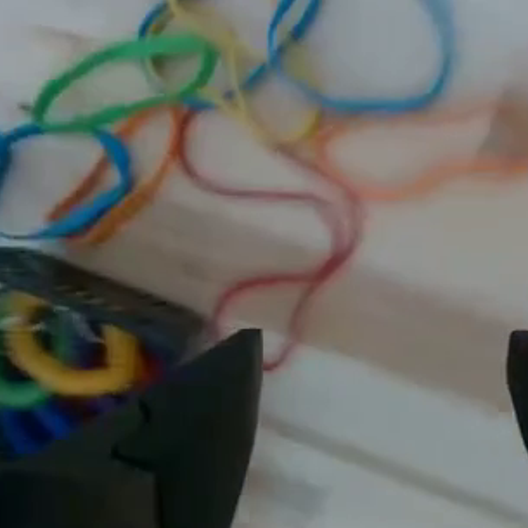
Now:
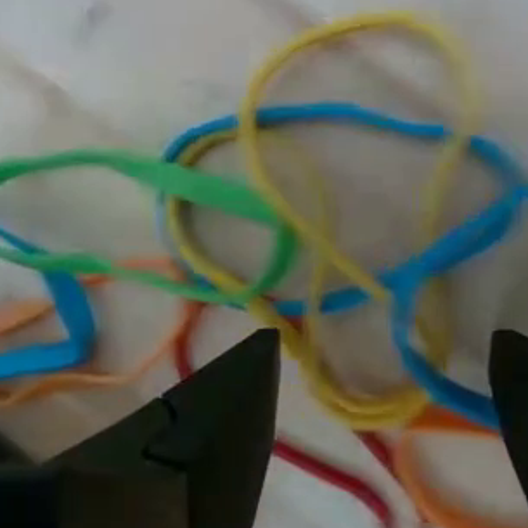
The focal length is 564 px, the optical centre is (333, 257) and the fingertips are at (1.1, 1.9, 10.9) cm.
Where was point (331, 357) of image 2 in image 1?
[259, 113]
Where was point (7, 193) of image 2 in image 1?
[61, 101]
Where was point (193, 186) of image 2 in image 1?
[157, 44]
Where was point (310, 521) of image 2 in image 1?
[282, 239]
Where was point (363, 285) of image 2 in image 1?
[265, 61]
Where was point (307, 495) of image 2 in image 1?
[274, 220]
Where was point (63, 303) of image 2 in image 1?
[111, 153]
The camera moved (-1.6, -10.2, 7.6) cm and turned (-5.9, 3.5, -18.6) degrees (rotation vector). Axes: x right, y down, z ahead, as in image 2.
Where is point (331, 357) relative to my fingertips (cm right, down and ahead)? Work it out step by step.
Same point in image 1: (259, 113)
Lens distortion: small
Corrected for the turn = (259, 113) rotated by (5.9, -3.5, 18.6) degrees = (283, 26)
Disparity in y = 26 - 357 = -331 px
Pixels from centre = 26 - 257 = -231 px
Depth = (focal length · move down - pixels from centre · move ahead) / disparity = (564 · (-10.2) - (-231) · 7.6) / (-331) = (-5752.8 - (-1755.6)) / (-331) = -3997.2 / (-331) = 12.1 cm
Right of the camera = (x - centre x) · depth / focal length = (331 - 333) · 12.1 / 564 = 0.0 cm
Down from the camera = (y - centre y) · depth / focal length = (357 - 257) · 12.1 / 564 = 2.1 cm
Offset = (right, down, depth) - fingertips = (0.0, 2.1, 12.1) - (1.1, 1.9, 10.9) = (-1.1, 0.2, 1.2) cm
Between the fingers? maybe
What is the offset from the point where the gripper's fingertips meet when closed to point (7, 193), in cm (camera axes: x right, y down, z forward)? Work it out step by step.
Same point in image 1: (61, 101)
Lens distortion: small
Corrected for the turn = (61, 101) rotated by (5.9, -3.5, 18.6) degrees = (84, -60)
Disparity in y = -60 - 193 = -253 px
Pixels from centre = -60 - 257 = -317 px
Depth = (focal length · move down - pixels from centre · move ahead) / disparity = (564 · (-10.2) - (-317) · 7.6) / (-253) = (-5752.8 - (-2409.2)) / (-253) = -3343.6 / (-253) = 13.2 cm
Right of the camera = (x - centre x) · depth / focal length = (7 - 333) · 13.2 / 564 = -7.6 cm
Down from the camera = (y - centre y) · depth / focal length = (193 - 257) · 13.2 / 564 = -1.5 cm
Offset = (right, down, depth) - fingertips = (-7.6, -1.5, 13.2) - (1.1, 1.9, 10.9) = (-8.7, -3.4, 2.3) cm
Between the fingers? no
